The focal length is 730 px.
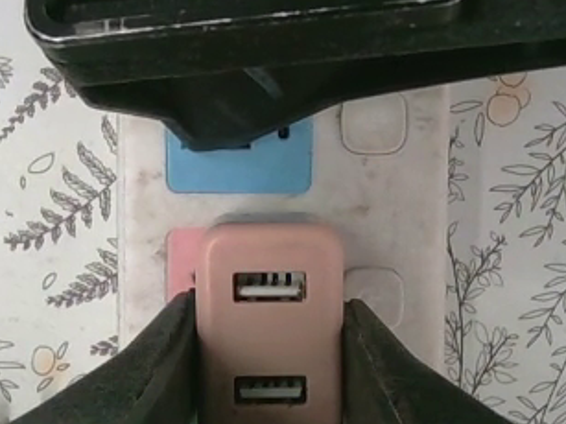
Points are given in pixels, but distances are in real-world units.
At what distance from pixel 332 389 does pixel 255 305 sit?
0.78 inches

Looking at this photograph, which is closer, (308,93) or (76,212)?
(308,93)

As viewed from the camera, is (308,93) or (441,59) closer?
(441,59)

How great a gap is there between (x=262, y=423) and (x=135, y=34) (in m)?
0.07

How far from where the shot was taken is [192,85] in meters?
0.13

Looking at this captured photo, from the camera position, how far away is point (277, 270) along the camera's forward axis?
0.12m

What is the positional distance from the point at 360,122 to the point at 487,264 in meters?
0.06

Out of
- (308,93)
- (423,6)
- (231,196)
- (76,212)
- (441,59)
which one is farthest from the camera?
(76,212)

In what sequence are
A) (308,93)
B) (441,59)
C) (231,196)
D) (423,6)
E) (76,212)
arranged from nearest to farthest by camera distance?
(423,6), (441,59), (308,93), (231,196), (76,212)

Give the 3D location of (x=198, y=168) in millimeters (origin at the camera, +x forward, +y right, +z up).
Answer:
(168, -20, 10)

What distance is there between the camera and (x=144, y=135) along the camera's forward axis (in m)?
0.17

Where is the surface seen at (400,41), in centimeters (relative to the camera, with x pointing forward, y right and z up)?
(8.6, 1.4, 2.0)

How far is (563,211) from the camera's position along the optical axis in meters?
0.20

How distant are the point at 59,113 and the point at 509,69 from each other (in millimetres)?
130

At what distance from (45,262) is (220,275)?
9.3 centimetres

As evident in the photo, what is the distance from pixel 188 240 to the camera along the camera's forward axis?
0.17 m

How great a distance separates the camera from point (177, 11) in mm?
82

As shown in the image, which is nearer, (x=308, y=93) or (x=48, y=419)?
(x=48, y=419)

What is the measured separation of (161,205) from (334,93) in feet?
0.18

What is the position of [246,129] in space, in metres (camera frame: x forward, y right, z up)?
(0.150, -0.008, 0.017)

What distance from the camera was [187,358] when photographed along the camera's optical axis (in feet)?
0.35

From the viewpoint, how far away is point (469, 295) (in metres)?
0.20

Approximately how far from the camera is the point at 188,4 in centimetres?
8.2
